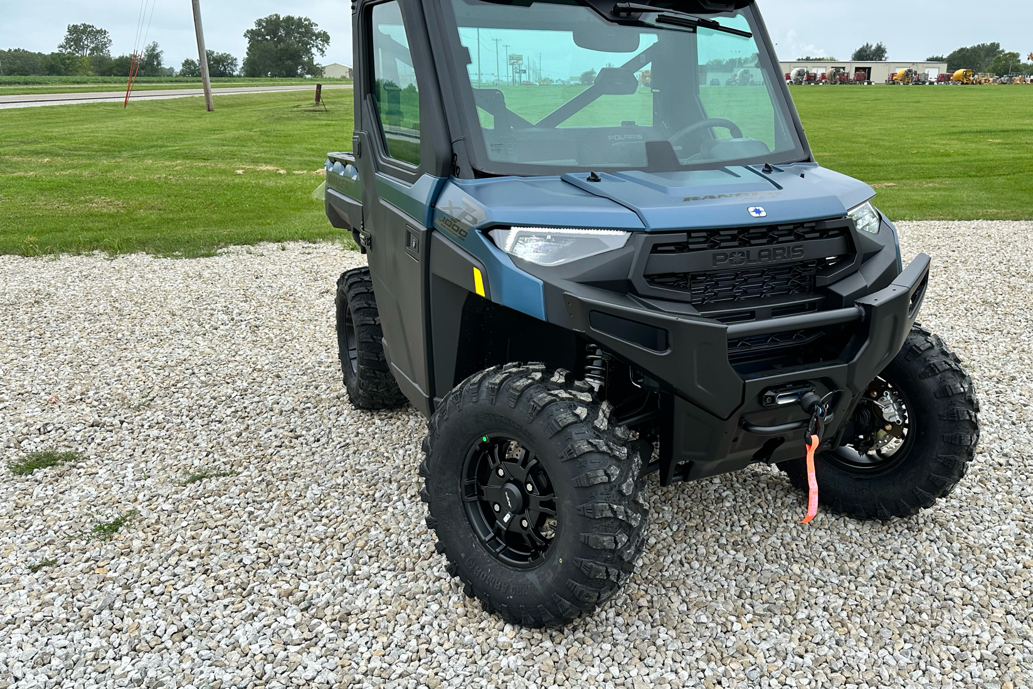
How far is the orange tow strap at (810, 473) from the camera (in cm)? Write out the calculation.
Opposite edges: (814, 434), (809, 522)
Actual size: about 32.1 cm
Size in the image = sqrt((814 - 809)^2 + (522 - 434)^2) = 88 px
Focal length: about 840 px
Distance from the camera = focal length * actual size / size in the image = 840 * 32.1 / 88 = 306.4 cm
